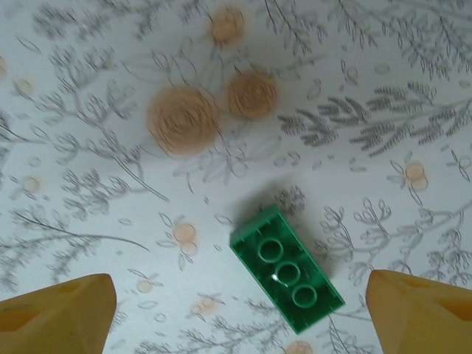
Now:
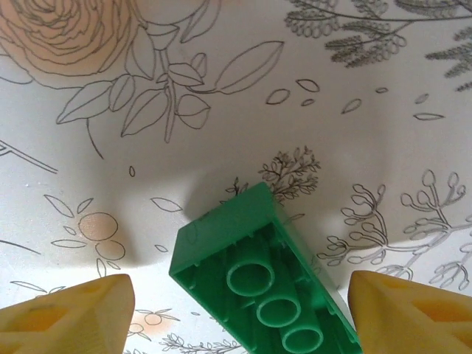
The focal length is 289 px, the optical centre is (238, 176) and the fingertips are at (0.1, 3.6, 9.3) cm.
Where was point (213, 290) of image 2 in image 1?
[251, 259]
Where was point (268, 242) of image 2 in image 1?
[278, 234]
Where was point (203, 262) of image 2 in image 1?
[245, 240]
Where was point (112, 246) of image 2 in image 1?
[190, 246]
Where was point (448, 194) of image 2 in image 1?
[381, 213]
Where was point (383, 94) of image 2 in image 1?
[331, 159]
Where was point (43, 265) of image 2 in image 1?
[148, 258]
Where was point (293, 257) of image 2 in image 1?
[293, 243]
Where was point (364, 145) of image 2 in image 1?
[327, 185]
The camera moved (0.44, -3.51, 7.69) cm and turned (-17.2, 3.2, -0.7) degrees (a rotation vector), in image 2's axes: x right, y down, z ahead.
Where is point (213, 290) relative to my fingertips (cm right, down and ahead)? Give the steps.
Same point in image 1: (251, 259)
Lens distortion: small
Without the rotation = (251, 259) rotated by (17.2, -3.2, 0.7) degrees = (234, 170)
Shift in y = 170 - 290 = -120 px
Pixels from centre = 170 - 176 = -6 px
Depth = (focal length * move down - pixels from centre * move ahead) / shift = (289 * (-3.51) - (-6) * 7.69) / (-120) = (-1014.39 - (-46.14)) / (-120) = -968.25 / (-120) = 8.1 cm
Right of the camera = (x - centre x) * depth / focal length = (213 - 238) * 8.1 / 289 = -0.7 cm
Down from the camera = (y - centre y) * depth / focal length = (290 - 176) * 8.1 / 289 = 3.2 cm
From the fingertips = (right, down, depth) - fingertips = (-0.7, 3.2, 8.1) - (0.1, 3.6, 9.3) = (-0.8, -0.4, -1.2) cm
Between the fingers? yes
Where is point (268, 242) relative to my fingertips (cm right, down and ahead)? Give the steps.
Same point in image 1: (278, 234)
Lens distortion: small
Without the rotation = (278, 234) rotated by (17.2, -3.2, 0.7) degrees = (261, 147)
Shift in y = 147 - 242 = -95 px
Pixels from centre = 147 - 176 = -29 px
Depth = (focal length * move down - pixels from centre * move ahead) / shift = (289 * (-3.51) - (-29) * 7.69) / (-95) = (-1014.39 - (-223.01)) / (-95) = -791.38 / (-95) = 8.3 cm
Right of the camera = (x - centre x) * depth / focal length = (268 - 238) * 8.3 / 289 = 0.9 cm
Down from the camera = (y - centre y) * depth / focal length = (242 - 176) * 8.3 / 289 = 1.9 cm
From the fingertips = (right, down, depth) - fingertips = (0.9, 1.9, 8.3) - (0.1, 3.6, 9.3) = (0.8, -1.7, -1.0) cm
Between the fingers? no
